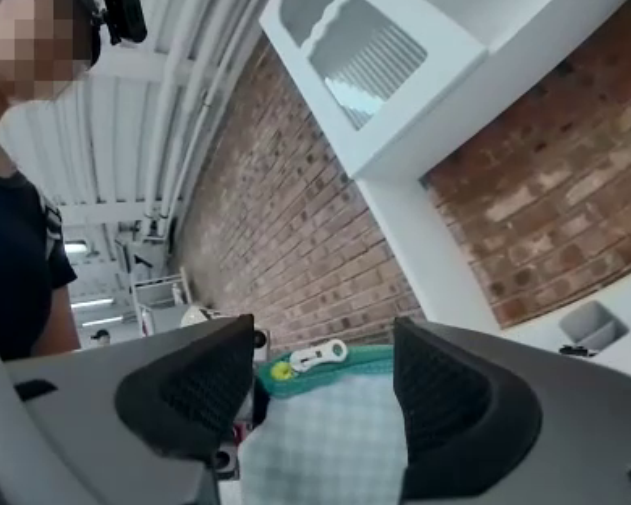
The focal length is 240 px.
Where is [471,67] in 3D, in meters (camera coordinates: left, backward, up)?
(-0.213, -0.232, 0.240)

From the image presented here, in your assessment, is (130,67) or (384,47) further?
(130,67)

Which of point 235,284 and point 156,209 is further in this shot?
point 156,209

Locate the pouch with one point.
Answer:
(316, 475)

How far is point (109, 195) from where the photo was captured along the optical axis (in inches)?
87.05

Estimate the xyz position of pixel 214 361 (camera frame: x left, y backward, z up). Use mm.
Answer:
(32, -76, -36)

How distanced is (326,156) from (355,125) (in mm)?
516

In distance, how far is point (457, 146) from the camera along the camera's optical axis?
48.2 centimetres

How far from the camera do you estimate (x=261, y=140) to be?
1.214m

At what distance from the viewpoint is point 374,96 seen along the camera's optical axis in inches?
13.94

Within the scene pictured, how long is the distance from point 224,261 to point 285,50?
163.2cm

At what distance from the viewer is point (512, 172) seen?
46.0 cm

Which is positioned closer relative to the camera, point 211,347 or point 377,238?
point 211,347

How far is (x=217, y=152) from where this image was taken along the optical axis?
1697 mm

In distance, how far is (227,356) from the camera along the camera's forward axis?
0.277 ft

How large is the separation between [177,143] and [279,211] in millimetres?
1182

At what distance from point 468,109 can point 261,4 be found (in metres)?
1.393

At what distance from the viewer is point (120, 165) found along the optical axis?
1942 millimetres
